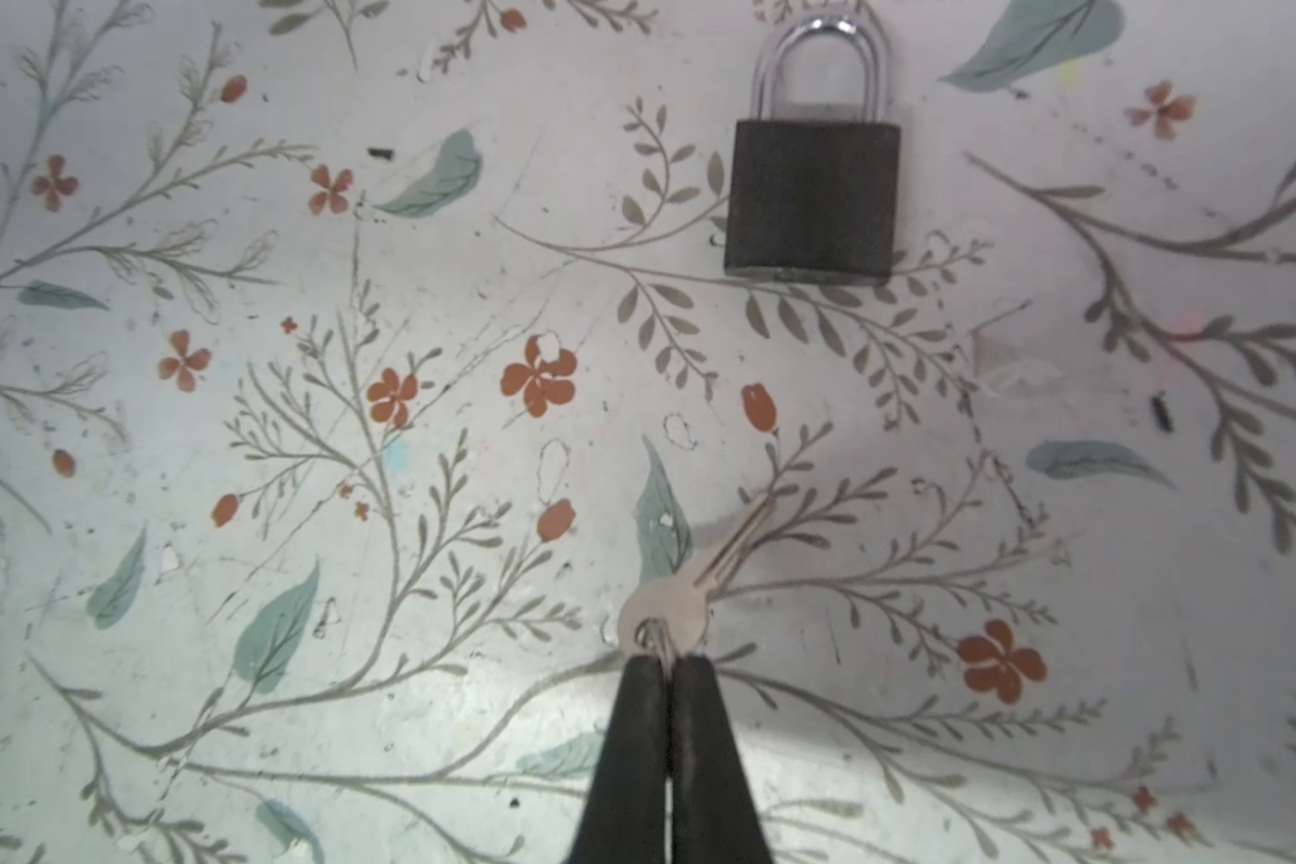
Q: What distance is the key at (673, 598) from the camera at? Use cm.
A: I'd say 12.8 cm.
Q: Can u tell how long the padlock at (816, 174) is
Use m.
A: About 0.055 m.
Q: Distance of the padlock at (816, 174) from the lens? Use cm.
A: It's 11.7 cm away.
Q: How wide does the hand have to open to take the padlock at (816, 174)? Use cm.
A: About 3.1 cm.
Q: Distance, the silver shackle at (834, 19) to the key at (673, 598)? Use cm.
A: Roughly 11.6 cm.
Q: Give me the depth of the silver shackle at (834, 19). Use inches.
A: That's 5.0 in.
